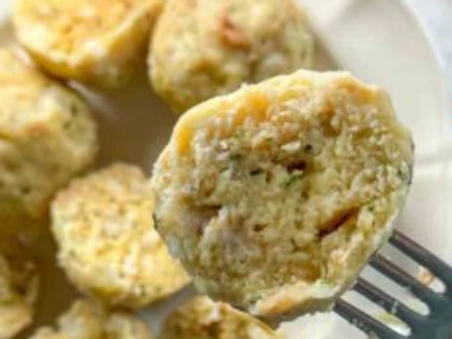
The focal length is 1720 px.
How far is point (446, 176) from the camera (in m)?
0.498
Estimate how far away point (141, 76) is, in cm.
50.2
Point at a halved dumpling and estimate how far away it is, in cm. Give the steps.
Position in the image: (283, 191)
Endpoints: (179, 259), (393, 113)
Span in the image = √((393 − 179)² + (259 − 113)²) = 259 px
Physical span ≈ 5.9 cm
Distance = focal length × physical span / span in the image = 1720 × 5.9 / 259 = 39.2 cm
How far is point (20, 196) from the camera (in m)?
0.482
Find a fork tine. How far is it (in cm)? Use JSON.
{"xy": [373, 326], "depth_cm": 43.9}
